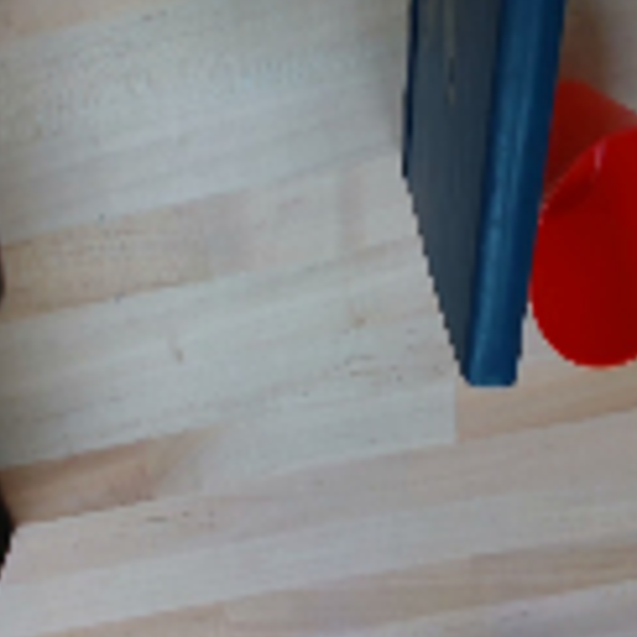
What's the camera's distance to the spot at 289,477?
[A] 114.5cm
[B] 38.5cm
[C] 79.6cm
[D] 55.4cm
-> B
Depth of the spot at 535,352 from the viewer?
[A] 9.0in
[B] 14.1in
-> B
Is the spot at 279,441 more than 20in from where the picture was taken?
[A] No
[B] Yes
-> A
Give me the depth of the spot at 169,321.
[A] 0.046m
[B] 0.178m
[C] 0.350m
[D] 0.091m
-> C
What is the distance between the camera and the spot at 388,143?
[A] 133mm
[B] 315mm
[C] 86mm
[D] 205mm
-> B
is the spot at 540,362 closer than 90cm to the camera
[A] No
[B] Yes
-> B
